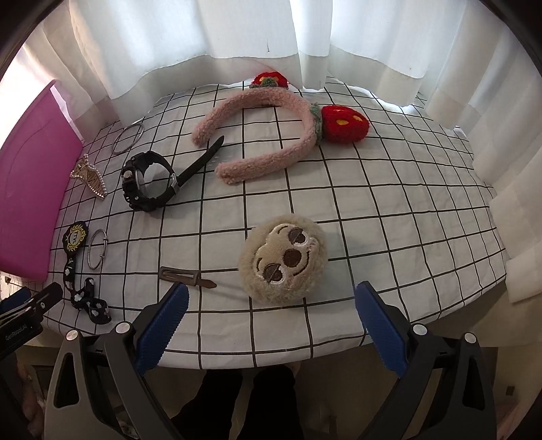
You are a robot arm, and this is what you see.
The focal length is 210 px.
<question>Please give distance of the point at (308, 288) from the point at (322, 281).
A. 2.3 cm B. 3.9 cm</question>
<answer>B. 3.9 cm</answer>
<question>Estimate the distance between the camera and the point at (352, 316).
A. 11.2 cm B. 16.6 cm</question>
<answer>B. 16.6 cm</answer>
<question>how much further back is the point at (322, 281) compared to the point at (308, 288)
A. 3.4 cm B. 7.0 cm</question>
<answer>A. 3.4 cm</answer>
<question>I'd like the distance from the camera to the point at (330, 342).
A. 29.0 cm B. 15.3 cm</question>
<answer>B. 15.3 cm</answer>
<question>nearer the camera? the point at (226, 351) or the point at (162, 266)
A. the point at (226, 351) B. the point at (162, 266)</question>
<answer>A. the point at (226, 351)</answer>
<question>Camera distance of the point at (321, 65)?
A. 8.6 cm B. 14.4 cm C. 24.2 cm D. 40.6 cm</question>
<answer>C. 24.2 cm</answer>
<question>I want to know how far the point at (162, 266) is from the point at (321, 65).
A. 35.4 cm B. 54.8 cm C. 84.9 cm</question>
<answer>A. 35.4 cm</answer>
